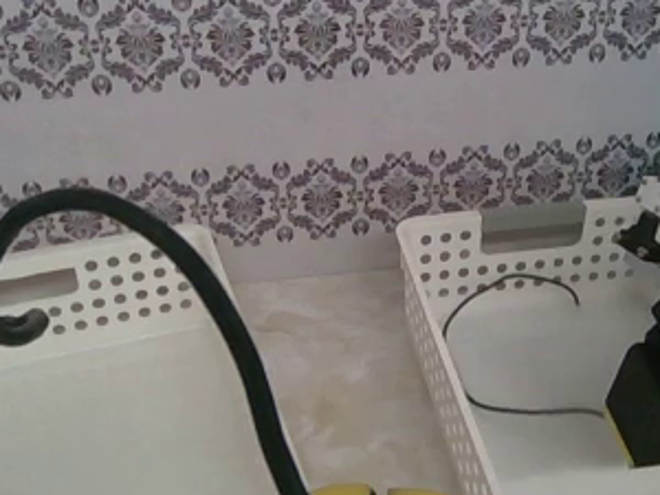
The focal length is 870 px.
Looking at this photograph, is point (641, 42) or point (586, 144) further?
point (586, 144)

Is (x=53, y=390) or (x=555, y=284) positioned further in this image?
(x=555, y=284)

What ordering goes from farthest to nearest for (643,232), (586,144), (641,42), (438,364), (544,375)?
(586,144), (641,42), (544,375), (438,364), (643,232)

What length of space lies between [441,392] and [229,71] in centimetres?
26.3

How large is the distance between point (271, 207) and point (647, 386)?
0.341 metres

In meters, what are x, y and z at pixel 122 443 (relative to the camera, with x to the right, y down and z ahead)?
(-0.129, 0.122, 0.551)

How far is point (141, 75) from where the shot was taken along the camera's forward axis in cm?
59.4

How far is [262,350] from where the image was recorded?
628mm

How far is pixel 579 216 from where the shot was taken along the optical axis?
2.055 feet

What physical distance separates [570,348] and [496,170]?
0.152 m

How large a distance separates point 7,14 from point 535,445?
433 mm

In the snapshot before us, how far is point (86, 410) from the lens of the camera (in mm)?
575

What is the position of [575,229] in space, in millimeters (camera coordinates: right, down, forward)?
(181, -13, 630)

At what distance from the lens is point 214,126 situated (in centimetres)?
62.2

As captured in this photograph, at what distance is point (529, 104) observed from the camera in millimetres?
648

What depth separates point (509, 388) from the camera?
58.2cm

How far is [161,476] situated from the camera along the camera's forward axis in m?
0.528
